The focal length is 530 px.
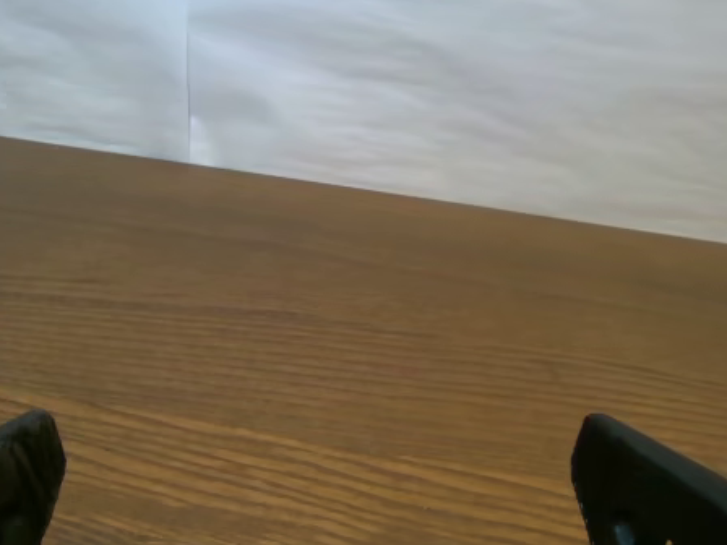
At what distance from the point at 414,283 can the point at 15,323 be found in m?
0.318

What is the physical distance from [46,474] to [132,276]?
359 mm

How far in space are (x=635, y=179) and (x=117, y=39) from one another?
0.590 metres

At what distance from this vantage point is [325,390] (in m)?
0.350

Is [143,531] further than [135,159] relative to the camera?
No

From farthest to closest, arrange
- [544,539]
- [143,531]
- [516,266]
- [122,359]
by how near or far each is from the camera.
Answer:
[516,266] → [122,359] → [544,539] → [143,531]

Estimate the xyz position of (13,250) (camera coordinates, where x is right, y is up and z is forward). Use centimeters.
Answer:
(-29.9, 1.9, 42.7)

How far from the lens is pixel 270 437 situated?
1.014ft

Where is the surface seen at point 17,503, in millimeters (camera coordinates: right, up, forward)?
(-57, -38, 82)

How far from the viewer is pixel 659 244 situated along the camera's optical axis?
0.622 metres

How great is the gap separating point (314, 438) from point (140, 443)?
10.0 cm

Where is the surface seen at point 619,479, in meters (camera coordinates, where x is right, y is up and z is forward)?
(0.039, -0.032, 0.085)

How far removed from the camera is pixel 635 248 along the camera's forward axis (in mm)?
601

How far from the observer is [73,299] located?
387 mm

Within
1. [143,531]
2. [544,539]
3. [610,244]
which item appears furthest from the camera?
[610,244]

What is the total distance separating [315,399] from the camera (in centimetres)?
34.0

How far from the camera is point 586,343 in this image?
0.440 m

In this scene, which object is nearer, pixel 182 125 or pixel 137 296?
pixel 137 296

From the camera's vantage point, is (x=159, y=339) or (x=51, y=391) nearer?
(x=51, y=391)

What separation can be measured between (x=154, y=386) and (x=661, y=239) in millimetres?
569

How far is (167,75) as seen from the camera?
0.580 metres

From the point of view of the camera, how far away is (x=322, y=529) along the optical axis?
26.6cm

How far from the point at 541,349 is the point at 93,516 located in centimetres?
32.6
